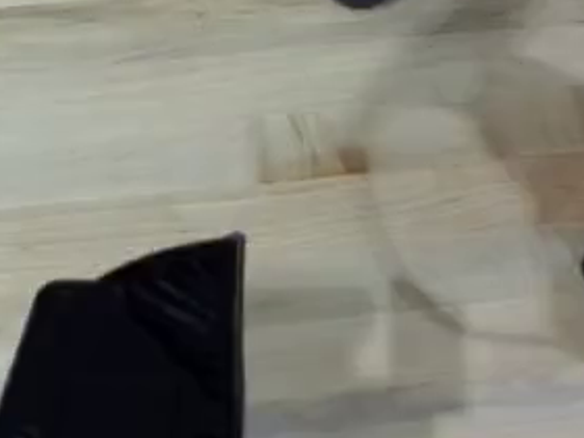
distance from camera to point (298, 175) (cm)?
49.8
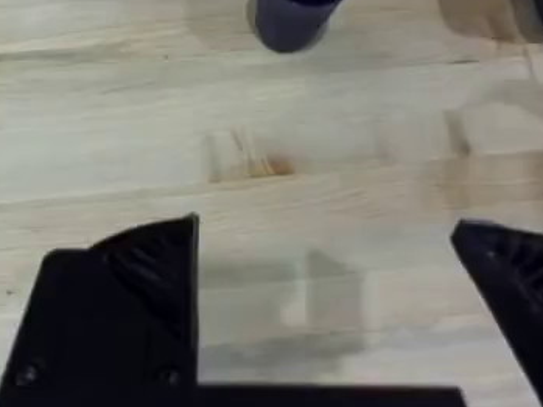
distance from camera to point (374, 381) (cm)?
48.9
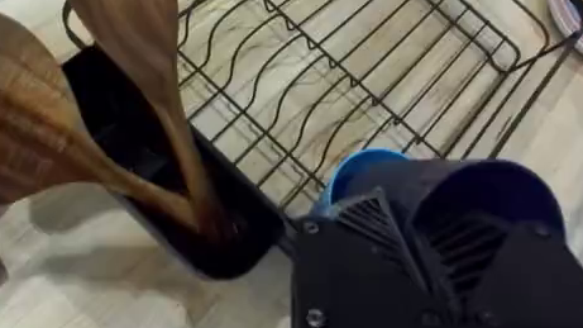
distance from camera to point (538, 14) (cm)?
58.5
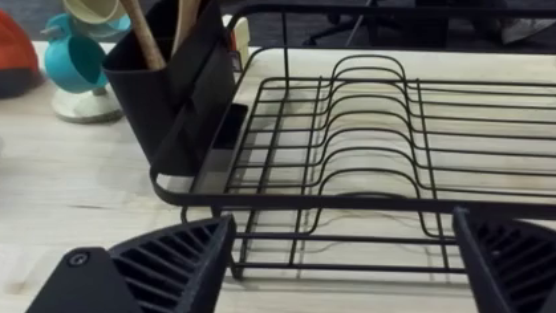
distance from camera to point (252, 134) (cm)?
49.9
